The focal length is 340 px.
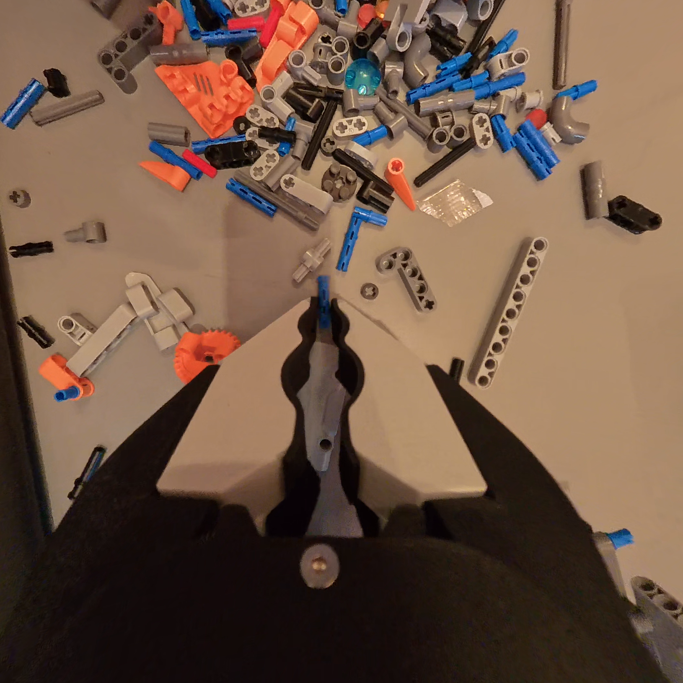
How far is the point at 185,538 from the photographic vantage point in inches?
2.19

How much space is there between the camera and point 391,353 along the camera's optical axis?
0.101m

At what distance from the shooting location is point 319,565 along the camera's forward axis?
5.3 centimetres

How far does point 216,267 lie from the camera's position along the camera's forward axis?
0.497 feet

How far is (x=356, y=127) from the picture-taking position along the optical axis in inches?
5.93

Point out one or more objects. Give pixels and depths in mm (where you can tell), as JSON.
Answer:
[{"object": "L-beam", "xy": [407, 277], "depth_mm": 149}, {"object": "long grey beam", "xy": [509, 314], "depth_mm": 157}, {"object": "small blue pin", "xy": [323, 294]}, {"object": "grey plate", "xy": [322, 414], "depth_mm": 153}]

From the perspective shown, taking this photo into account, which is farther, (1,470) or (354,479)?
(1,470)

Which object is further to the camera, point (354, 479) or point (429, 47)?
point (429, 47)

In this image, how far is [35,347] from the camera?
14.8 cm

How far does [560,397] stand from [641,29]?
169 millimetres

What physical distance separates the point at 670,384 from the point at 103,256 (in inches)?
10.59

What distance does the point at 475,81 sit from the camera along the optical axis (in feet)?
0.482

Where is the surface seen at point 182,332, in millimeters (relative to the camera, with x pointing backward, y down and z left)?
(-150, -4, 73)

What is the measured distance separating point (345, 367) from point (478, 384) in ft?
0.256

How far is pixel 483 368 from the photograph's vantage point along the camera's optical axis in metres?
0.154

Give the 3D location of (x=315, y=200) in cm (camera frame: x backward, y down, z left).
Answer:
(-14.4, -6.2, 1.2)

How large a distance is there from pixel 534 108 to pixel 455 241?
6.8 centimetres
